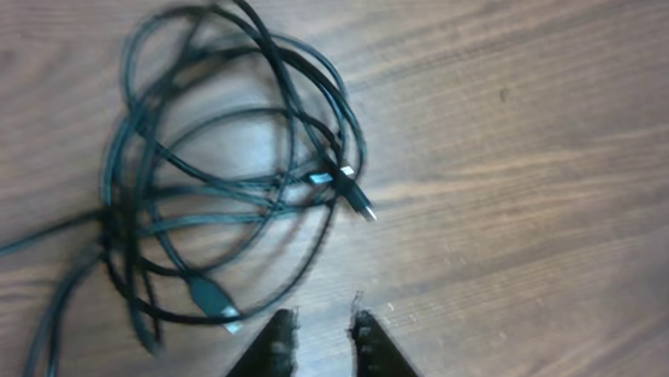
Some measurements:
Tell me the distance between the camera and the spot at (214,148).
~0.243 meters
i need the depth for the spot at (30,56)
~0.217 meters
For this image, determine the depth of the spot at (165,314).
~0.234 meters
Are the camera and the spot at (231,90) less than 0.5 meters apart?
yes
